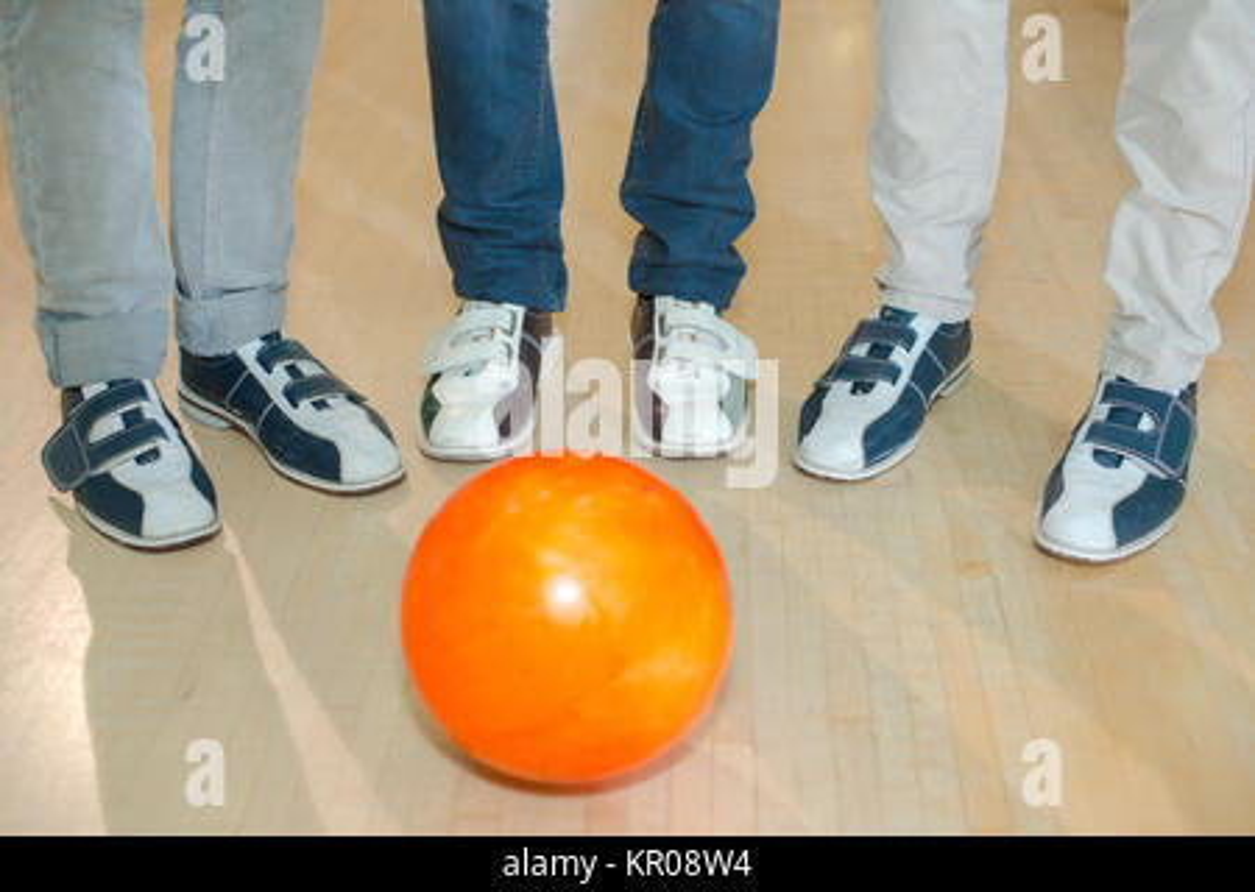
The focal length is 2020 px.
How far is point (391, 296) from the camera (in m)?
1.93
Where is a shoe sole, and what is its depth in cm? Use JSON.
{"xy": [283, 469], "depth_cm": 165.3}
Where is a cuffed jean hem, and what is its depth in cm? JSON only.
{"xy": [104, 347], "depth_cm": 158.4}
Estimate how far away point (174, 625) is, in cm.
149.7
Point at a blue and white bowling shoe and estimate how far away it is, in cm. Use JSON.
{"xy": [294, 413], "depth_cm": 165.3}
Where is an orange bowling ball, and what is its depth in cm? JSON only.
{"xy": [567, 617], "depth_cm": 126.2}
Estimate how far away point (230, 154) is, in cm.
159.7
